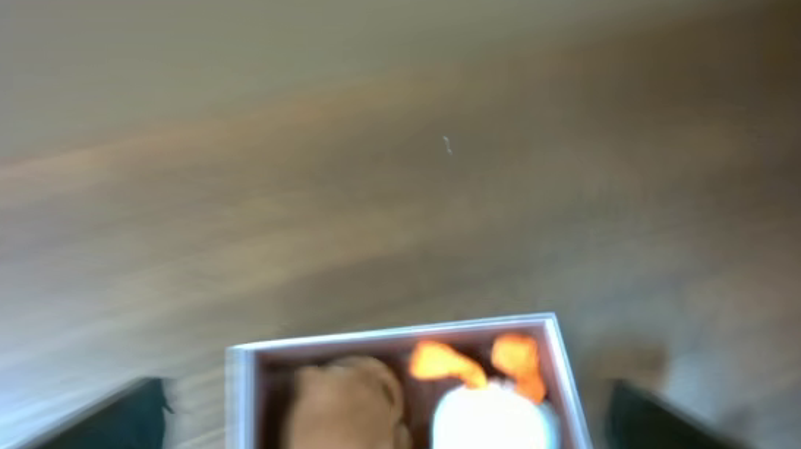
From the viewpoint of this photo, the brown plush at (347, 438) is 270 millimeters away.
With respect to the gripper tips, the lateral displacement of the brown plush at (347, 438) is 23 millimeters left.
In the eye-in-hand camera, the up/down gap between the gripper's aim and the brown plush at (347, 438) is 151 millimeters down.
